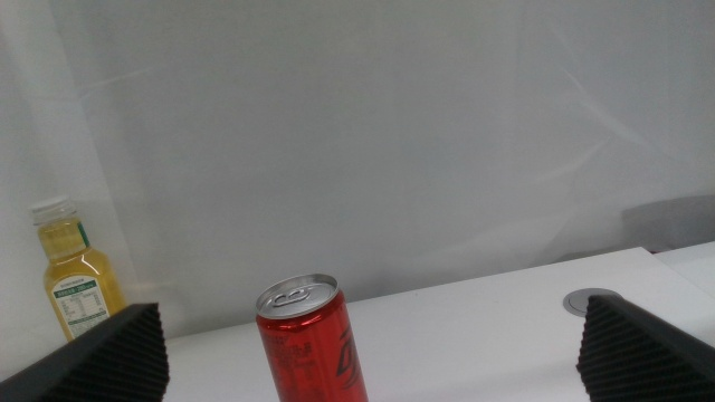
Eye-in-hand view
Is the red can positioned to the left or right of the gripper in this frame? Left
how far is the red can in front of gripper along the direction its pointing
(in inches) 6.0 inches
